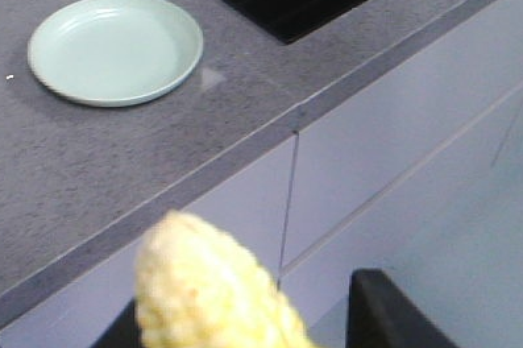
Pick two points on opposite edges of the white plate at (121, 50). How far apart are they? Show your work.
Actual size: about 19.8 cm
Edges: (28, 50), (202, 50)
Apparent size = 202 - 28 = 174 px
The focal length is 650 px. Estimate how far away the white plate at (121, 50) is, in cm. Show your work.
Distance from the camera = focal length * actual size / apparent size = 650 * 19.8 / 174 = 74.0 cm
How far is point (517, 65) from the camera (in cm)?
127.9
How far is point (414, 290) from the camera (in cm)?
155.5
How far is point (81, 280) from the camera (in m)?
0.635
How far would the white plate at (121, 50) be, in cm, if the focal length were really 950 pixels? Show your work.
Distance from the camera = focal length * actual size / apparent size = 950 * 19.8 / 174 = 108.1 cm
